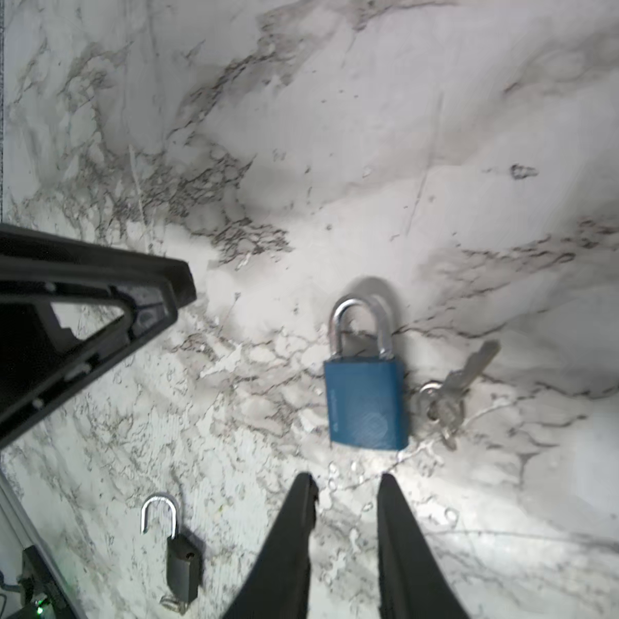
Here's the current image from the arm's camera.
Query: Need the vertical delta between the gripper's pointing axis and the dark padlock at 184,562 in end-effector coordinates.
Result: down by 6.4 inches
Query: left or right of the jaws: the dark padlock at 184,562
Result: left
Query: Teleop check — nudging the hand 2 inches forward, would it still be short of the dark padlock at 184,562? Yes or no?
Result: yes
